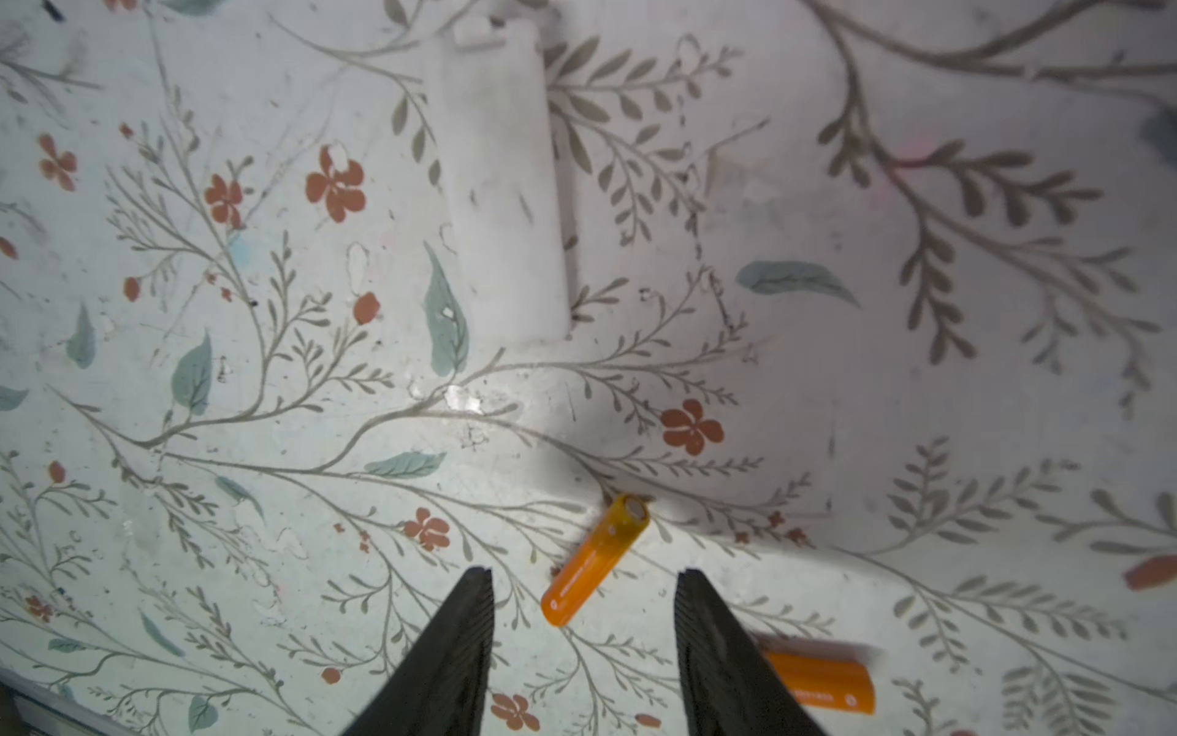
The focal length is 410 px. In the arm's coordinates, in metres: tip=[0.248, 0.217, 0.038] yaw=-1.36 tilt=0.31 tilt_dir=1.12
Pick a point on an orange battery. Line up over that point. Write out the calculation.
Orange battery: at (627, 517)
Spot straight below the gripper: (594, 544)
Error right in the picture: about 0.008 m
Error up in the picture: about 0.008 m
Picture right, in the arm's axes = (cos(yaw), sin(yaw)) = (cos(-1.36), sin(-1.36)) = (0.209, -0.978)
Picture up, in the arm's axes = (-sin(yaw), cos(yaw)) = (0.978, 0.209)
Move = error right * picture right + error up * picture up = 0.008 * (0.209, -0.978) + 0.008 * (0.978, 0.209) = (0.009, -0.006) m
New position = tip + move = (0.248, 0.217) + (0.009, -0.006) = (0.257, 0.211) m
Distance to move = sqrt(0.009^2 + (-0.006)^2) = 0.011 m
Lined up before the move (within 0.02 m)? 0.011 < 0.02, so yes
